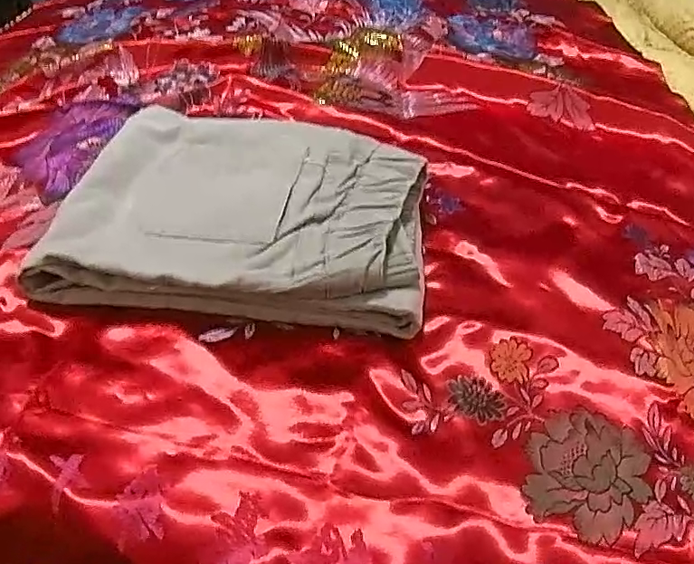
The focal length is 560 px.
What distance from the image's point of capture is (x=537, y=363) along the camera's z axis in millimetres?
374

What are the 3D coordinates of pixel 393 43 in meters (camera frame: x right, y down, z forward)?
(0.075, -0.348, 0.761)

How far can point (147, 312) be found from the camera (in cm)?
38.4

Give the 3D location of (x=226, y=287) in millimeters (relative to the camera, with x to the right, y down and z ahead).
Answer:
(-80, 3, 372)

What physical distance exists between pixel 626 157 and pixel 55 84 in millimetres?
709

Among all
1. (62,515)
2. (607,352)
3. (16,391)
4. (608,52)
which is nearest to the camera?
(62,515)

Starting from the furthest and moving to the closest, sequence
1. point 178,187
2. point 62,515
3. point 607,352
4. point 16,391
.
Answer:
point 178,187, point 607,352, point 16,391, point 62,515

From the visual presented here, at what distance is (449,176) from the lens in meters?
0.54

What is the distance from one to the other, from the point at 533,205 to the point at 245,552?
0.40 metres

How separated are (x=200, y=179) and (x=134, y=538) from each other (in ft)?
0.95

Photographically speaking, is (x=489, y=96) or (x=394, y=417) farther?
(x=489, y=96)

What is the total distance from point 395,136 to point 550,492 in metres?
0.40

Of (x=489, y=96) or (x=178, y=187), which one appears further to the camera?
(x=489, y=96)

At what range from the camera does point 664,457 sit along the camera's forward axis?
0.32m

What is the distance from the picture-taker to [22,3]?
2.28 meters

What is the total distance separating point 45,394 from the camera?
12.64 inches

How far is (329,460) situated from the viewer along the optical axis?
12.23 inches

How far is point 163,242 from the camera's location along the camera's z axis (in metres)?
0.40

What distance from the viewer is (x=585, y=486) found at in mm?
303

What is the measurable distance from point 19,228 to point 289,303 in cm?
27.9

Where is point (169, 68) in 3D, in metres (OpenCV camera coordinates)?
(-0.216, -0.289, 0.671)

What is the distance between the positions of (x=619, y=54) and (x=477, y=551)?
2.890 feet

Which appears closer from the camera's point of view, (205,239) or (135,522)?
(135,522)
